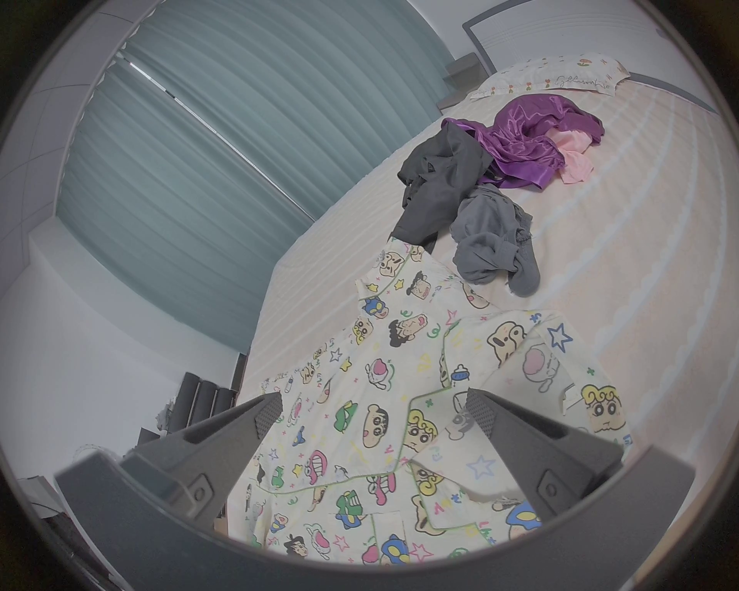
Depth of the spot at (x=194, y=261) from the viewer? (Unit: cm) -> Approximately 132.5 cm
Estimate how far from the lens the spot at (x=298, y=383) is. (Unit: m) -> Approximately 0.376 m
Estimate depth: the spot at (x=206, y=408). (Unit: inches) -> Approximately 51.9 in
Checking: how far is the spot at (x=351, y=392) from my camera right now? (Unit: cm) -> Approximately 27.4 cm
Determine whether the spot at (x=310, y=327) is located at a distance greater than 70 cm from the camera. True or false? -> False
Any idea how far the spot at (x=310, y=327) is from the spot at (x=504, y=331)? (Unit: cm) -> Approximately 40.7 cm
